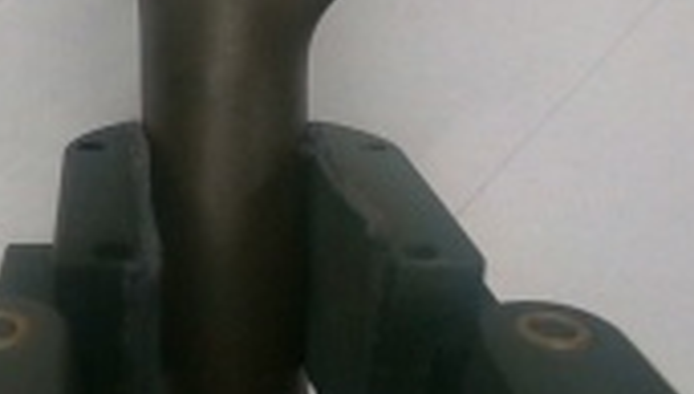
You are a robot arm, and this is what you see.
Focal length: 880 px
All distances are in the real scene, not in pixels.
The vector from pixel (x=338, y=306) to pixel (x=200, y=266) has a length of 0.6 inches.
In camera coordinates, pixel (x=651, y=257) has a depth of 7.2 inches.
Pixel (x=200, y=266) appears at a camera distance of 3.7 inches.
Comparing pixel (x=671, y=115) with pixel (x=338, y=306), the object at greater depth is pixel (x=671, y=115).
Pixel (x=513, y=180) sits 7.2 inches from the camera.
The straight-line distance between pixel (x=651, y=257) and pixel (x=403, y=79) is 2.3 inches.
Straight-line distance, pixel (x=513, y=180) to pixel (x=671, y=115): 1.5 inches.
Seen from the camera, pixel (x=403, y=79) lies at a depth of 7.2 inches.
